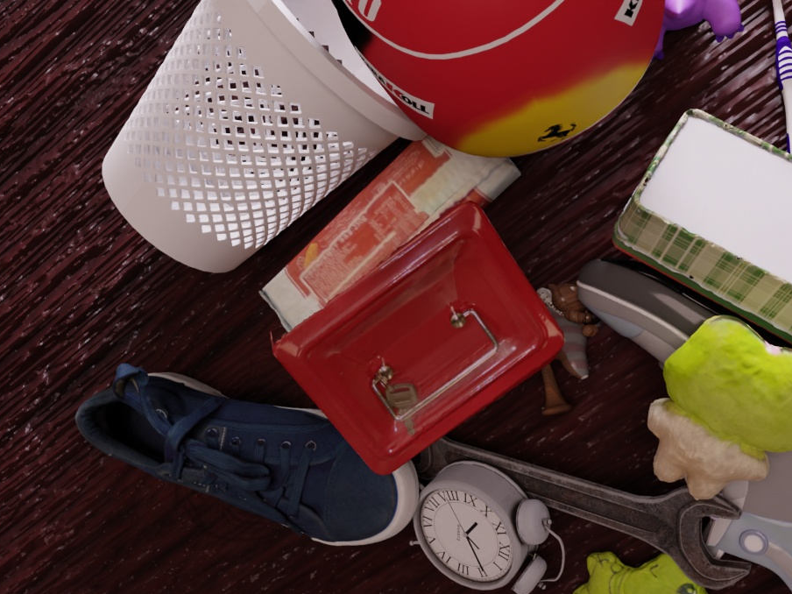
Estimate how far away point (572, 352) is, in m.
0.580
